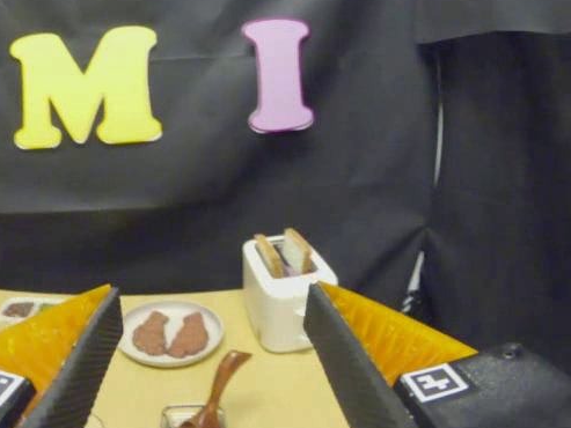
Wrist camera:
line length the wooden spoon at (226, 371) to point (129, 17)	839 millimetres
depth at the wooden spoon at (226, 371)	404 millimetres
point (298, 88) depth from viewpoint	870 millimetres
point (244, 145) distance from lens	870 millimetres
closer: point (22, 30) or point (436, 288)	point (22, 30)
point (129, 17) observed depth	695 millimetres
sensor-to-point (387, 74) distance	939 millimetres
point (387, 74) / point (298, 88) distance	277 millimetres
